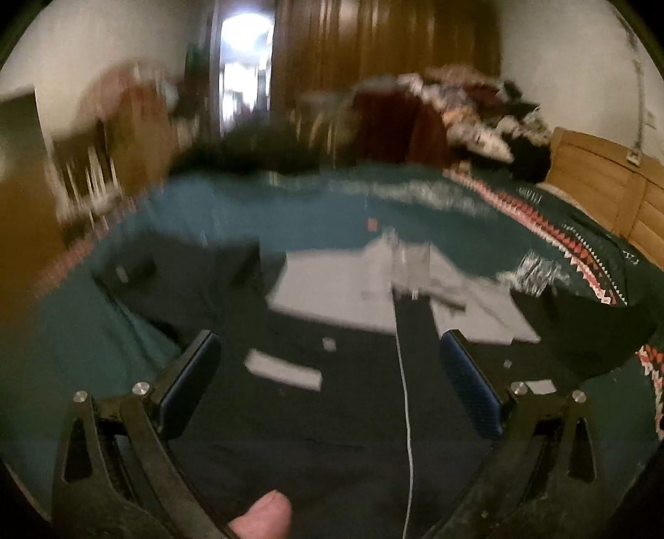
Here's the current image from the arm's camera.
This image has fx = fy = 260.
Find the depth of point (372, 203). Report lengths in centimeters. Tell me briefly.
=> I'd estimate 69.9 centimeters.
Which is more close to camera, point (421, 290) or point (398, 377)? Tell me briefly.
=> The nearer one is point (398, 377).
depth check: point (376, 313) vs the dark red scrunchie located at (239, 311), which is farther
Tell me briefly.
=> There isn't a dark red scrunchie in this view.
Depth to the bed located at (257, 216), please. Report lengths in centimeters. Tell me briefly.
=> Roughly 56.7 centimeters from the viewpoint.
